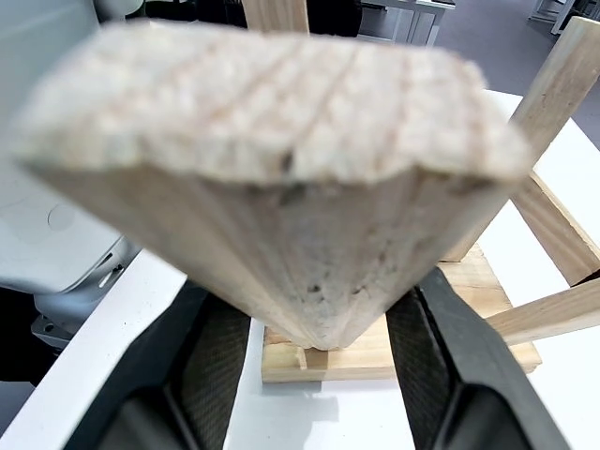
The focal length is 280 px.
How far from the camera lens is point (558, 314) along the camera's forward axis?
0.483ft

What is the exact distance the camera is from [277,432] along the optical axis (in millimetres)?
206

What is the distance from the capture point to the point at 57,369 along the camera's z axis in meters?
0.227

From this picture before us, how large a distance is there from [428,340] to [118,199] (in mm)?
62

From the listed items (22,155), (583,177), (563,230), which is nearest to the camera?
(22,155)

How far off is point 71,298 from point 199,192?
31.8 cm

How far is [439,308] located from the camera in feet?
0.206

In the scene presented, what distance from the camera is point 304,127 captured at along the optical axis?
0.037 meters

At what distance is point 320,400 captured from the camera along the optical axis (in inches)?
8.72

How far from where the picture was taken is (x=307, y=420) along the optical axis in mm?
212

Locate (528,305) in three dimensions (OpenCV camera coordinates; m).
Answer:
(0.128, 0.038, 0.166)

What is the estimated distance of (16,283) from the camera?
0.222m

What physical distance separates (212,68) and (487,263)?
0.332 m

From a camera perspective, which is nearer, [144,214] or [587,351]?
[144,214]

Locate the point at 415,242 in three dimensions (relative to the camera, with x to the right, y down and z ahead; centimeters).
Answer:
(1.9, 0.1, 5.0)

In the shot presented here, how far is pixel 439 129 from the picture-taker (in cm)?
3.8

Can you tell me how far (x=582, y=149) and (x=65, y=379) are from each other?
0.784 metres

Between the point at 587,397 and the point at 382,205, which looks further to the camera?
the point at 587,397

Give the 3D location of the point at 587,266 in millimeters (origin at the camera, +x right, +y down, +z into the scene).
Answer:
(152, 15, 152)

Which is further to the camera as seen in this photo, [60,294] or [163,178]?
[60,294]

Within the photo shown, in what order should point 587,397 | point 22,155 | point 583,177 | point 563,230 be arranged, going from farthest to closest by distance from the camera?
1. point 583,177
2. point 587,397
3. point 563,230
4. point 22,155

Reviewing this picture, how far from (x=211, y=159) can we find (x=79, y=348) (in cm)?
29.2

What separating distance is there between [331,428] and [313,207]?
22.3 cm
